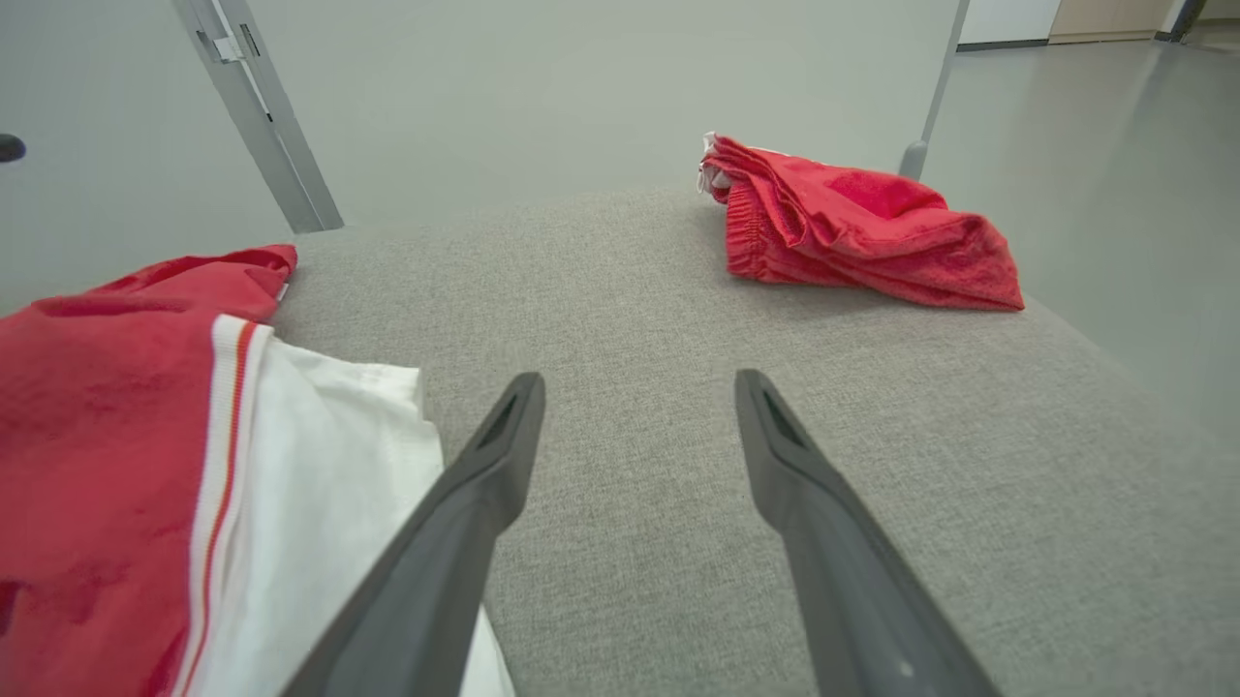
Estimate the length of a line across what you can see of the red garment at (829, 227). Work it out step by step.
Physical size ≈ 15.3 cm
Endpoints: (728, 205), (1016, 270)
Size in pixels = √((1016 − 728)² + (270 − 205)²) = 295 px
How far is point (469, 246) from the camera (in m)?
0.331
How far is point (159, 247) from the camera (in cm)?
66.8
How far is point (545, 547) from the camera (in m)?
0.163
